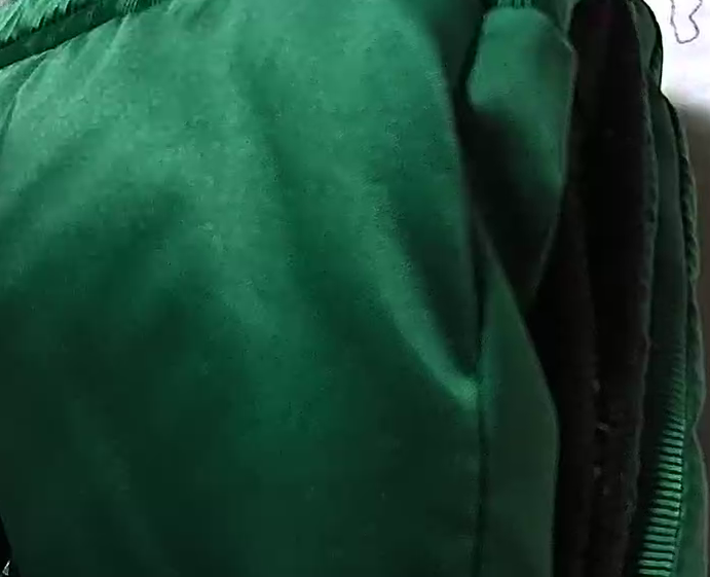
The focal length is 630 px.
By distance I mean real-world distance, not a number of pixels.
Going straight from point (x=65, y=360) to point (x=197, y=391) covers 21mm.
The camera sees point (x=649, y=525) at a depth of 75mm.
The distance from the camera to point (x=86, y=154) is 69mm.
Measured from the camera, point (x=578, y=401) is 67mm away.
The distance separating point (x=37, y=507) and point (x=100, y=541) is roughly 13mm.
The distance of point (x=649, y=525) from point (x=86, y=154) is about 86mm.
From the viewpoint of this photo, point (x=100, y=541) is 67mm away.
